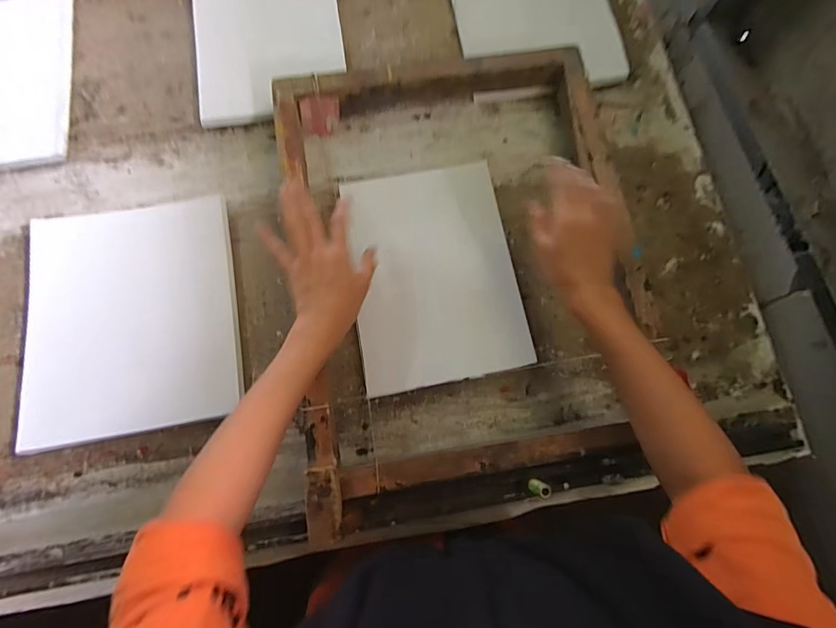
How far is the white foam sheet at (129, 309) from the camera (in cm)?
50.7
